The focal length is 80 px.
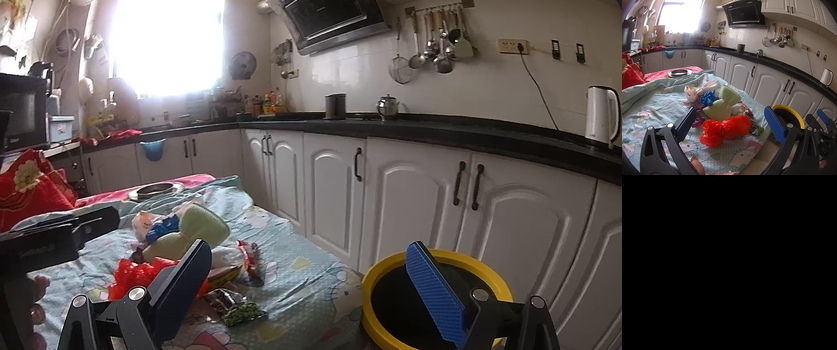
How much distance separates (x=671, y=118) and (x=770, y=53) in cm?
146.8

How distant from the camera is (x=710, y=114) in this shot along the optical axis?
242 millimetres

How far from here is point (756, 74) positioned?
875mm

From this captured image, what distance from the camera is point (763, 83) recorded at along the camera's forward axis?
33.06 inches

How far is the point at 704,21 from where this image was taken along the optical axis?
1676 mm

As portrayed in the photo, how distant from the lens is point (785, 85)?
0.666 meters

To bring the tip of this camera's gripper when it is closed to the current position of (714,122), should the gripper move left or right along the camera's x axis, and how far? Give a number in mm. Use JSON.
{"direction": "left", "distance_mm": 35}

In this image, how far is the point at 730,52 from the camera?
1.056m

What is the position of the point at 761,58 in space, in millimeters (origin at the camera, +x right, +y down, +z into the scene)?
(353, -298, 834)

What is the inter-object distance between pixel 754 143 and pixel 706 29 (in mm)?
2456

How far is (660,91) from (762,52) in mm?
1356

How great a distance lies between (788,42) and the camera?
862 millimetres

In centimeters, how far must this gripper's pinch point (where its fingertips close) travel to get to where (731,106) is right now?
17.1

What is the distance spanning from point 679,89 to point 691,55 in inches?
53.01

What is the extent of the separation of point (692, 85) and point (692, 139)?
29.6cm

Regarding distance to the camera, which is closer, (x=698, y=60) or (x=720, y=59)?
(x=720, y=59)

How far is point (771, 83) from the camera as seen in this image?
76.9cm

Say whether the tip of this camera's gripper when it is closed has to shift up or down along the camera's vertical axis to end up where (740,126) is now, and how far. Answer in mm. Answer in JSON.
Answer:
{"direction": "down", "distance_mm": 66}

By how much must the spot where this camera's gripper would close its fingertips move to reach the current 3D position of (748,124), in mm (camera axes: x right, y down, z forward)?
(50, 68, 67)

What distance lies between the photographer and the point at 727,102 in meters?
0.275

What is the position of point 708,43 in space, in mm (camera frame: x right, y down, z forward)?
(-548, -1105, 1941)

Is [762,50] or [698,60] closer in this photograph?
[762,50]

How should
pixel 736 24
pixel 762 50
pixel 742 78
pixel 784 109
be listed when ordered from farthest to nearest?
pixel 736 24 > pixel 762 50 > pixel 742 78 > pixel 784 109

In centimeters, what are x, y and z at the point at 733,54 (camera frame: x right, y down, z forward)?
(4.9, -40.8, 103.7)

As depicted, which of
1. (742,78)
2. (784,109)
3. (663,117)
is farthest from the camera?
(742,78)

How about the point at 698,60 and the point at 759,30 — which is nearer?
the point at 759,30

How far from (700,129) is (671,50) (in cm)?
148.4
